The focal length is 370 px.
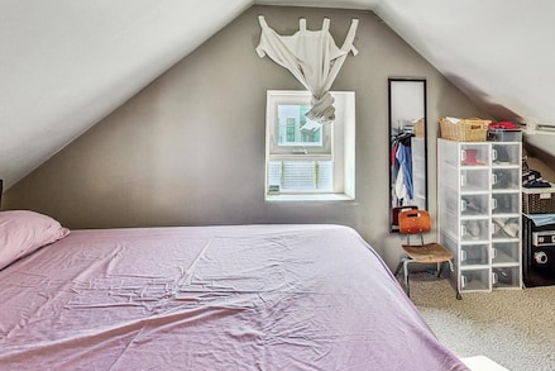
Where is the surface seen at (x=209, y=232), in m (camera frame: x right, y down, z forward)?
(-0.45, 0.31, 2.61)

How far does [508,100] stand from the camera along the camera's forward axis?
9.05ft

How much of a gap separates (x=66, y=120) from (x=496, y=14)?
2.71 meters

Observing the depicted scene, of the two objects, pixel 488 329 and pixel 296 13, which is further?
pixel 296 13

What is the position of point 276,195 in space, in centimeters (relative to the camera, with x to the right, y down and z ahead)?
(0, 8, 338)

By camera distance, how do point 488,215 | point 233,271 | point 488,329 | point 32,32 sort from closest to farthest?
1. point 32,32
2. point 233,271
3. point 488,329
4. point 488,215

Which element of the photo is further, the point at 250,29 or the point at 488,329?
the point at 250,29

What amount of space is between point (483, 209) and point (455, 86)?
3.62 feet

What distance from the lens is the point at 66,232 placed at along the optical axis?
2654 mm

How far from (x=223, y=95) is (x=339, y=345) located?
236cm

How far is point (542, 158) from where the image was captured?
10.6 feet

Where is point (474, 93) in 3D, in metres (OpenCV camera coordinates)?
(1.71, -0.80, 3.04)

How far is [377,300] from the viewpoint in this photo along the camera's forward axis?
58.2 inches

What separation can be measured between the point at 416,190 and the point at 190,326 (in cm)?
245

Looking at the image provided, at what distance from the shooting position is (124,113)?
3.10m

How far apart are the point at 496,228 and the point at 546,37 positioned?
67.8 inches

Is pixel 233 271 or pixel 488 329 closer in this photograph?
pixel 233 271

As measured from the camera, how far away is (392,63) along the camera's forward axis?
10.2 feet

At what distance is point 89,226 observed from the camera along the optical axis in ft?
10.5

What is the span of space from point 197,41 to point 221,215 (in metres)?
1.41

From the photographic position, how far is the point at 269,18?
304 cm

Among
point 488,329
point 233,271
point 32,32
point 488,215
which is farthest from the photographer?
point 488,215

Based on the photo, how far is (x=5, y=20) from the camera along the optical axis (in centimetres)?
127
